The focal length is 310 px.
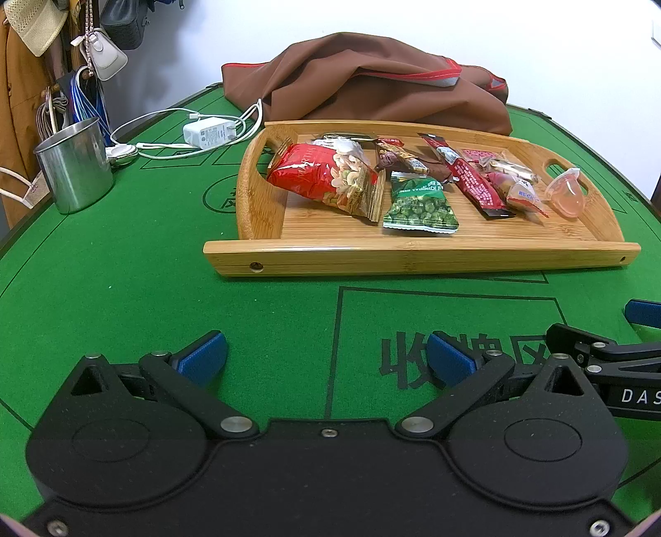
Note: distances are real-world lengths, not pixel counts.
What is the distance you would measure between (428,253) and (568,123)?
0.976 m

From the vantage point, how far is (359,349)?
0.511 ft

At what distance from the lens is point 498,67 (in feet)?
2.104

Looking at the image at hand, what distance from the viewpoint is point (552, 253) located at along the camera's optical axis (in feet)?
0.588

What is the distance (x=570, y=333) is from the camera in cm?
10.2

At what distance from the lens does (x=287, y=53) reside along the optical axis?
357mm

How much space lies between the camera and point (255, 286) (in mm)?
188

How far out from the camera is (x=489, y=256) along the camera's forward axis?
0.590 ft

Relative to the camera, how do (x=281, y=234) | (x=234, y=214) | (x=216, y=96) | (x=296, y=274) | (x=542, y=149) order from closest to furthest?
(x=296, y=274) < (x=281, y=234) < (x=234, y=214) < (x=542, y=149) < (x=216, y=96)

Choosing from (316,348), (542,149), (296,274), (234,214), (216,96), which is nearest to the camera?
(316,348)

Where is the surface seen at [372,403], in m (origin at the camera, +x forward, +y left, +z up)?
(0.133, -0.020, -0.067)

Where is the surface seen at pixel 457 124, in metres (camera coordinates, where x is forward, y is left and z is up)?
(0.362, -0.174, 0.185)

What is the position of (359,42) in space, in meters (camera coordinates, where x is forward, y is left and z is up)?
(0.349, -0.043, 0.303)

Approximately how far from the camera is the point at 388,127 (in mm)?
356

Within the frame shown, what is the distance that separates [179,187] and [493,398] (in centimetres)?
31.8

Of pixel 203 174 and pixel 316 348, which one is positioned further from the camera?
pixel 203 174

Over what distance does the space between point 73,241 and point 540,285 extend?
40.8cm

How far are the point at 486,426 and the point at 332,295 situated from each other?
5.28 inches

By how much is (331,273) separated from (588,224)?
27.0cm

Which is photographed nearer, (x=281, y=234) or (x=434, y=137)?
(x=281, y=234)

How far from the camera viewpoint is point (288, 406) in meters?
0.132

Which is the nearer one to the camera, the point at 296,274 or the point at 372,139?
the point at 296,274

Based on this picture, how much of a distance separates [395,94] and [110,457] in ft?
1.381
